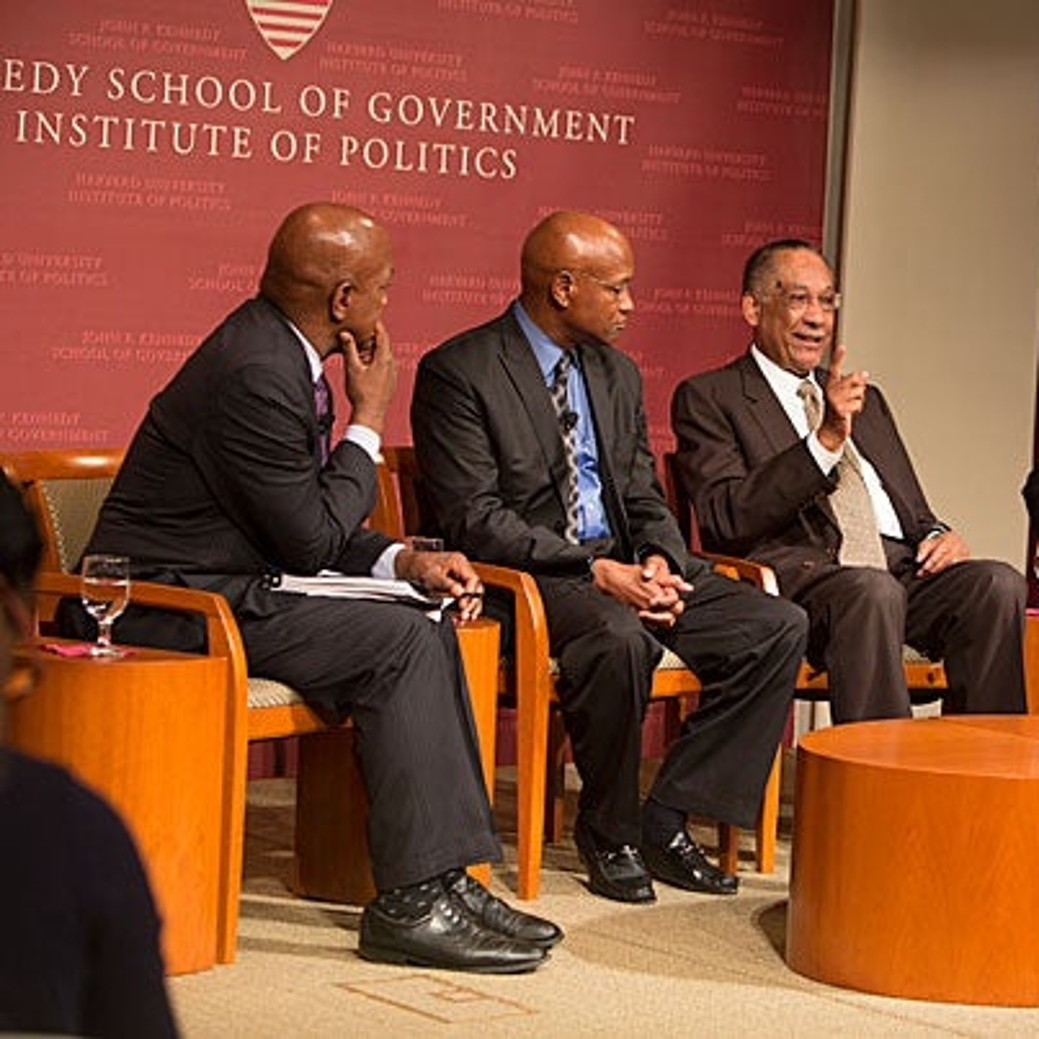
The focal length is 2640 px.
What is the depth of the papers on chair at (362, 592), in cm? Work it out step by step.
Endpoints: (280, 575), (450, 606)
True span ≈ 30.7 cm
Span in pixels = sqrt((450 - 280)^2 + (606 - 575)^2) = 173 px
Depth = focal length * true span / span in pixels = 2640 * 30.7 / 173 = 468.5 cm
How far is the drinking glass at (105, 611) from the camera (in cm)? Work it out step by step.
Endpoints: (105, 554), (105, 656)
True span ≈ 16.7 cm
Span in pixels = 656 - 554 = 102 px
Depth = focal length * true span / span in pixels = 2640 * 16.7 / 102 = 432.2 cm
